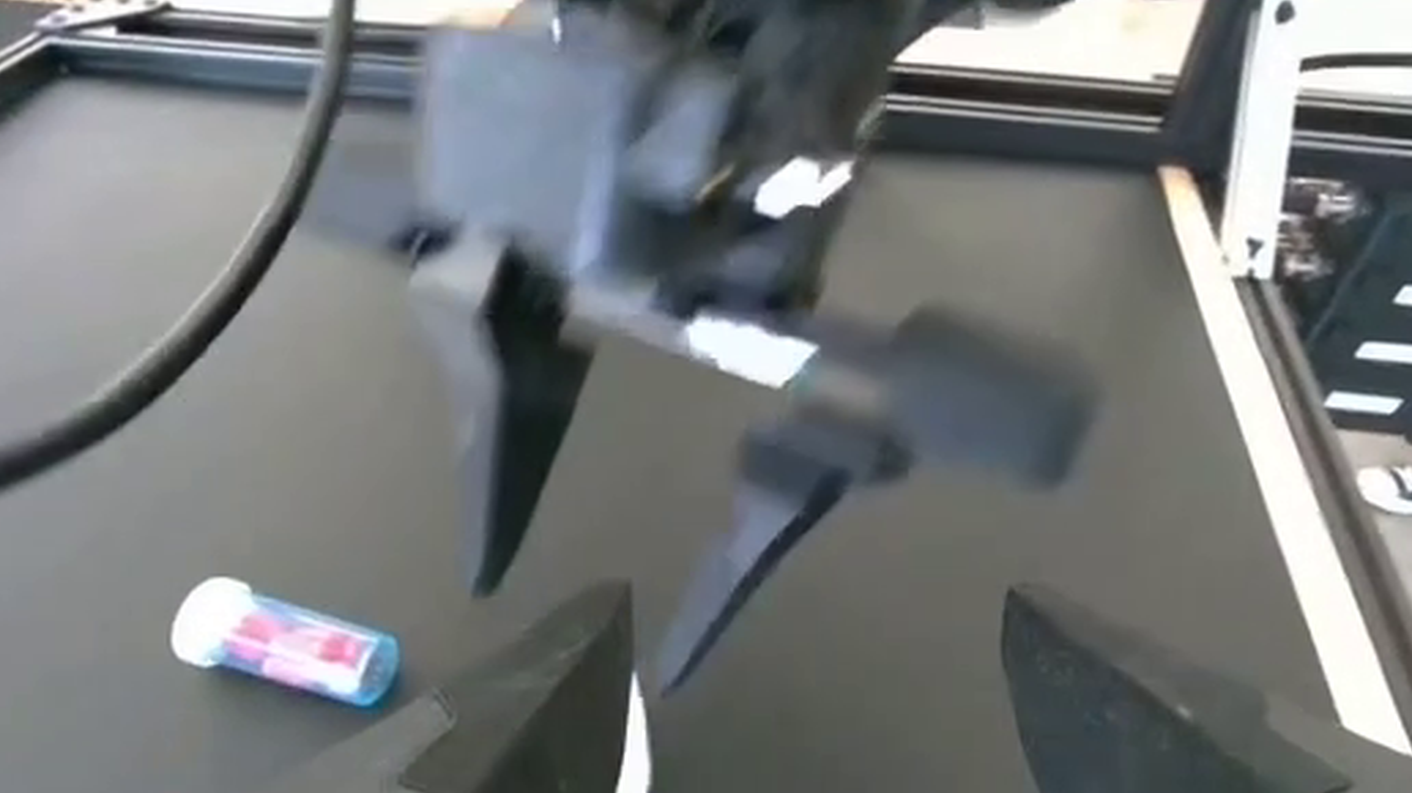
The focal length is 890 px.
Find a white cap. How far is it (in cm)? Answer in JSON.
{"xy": [220, 602], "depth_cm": 27.4}
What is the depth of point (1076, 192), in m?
0.49
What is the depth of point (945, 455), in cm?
16.9
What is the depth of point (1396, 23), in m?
2.47
